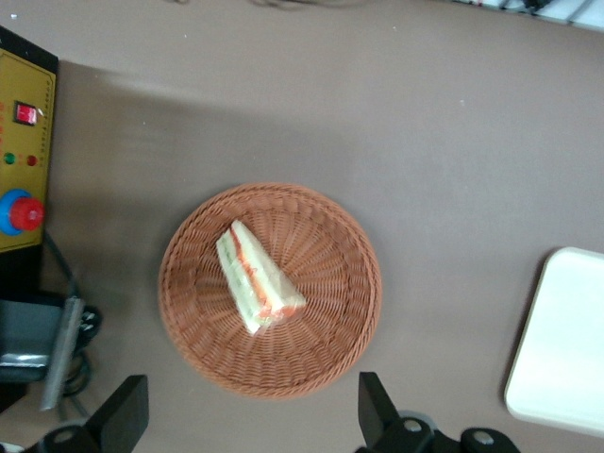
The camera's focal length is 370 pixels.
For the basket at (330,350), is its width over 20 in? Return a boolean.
False
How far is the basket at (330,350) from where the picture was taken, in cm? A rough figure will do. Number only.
51
